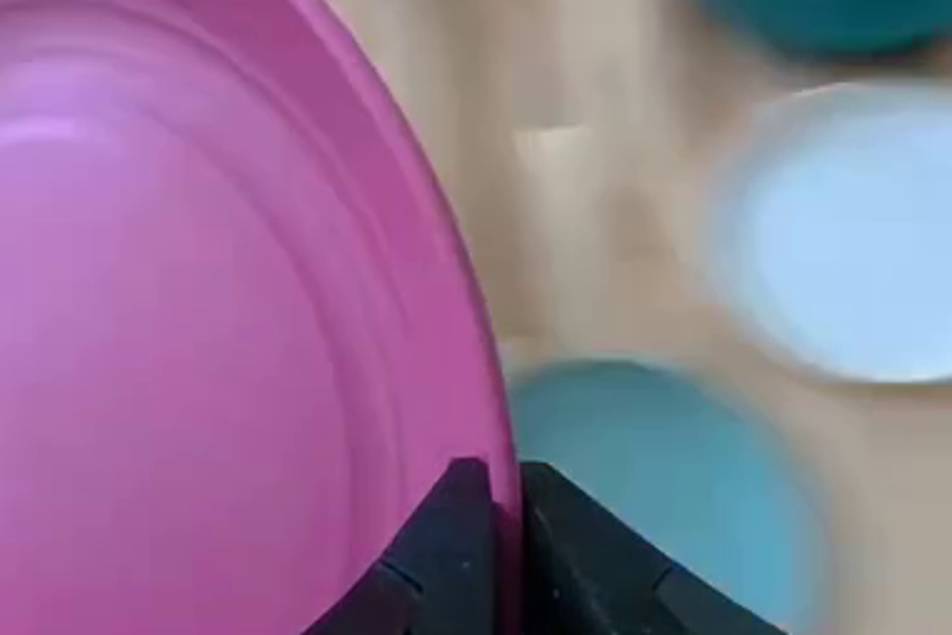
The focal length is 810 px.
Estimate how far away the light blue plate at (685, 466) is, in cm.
39.7
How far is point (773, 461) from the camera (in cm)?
40.0
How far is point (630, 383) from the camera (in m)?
0.432
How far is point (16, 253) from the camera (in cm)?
15.5
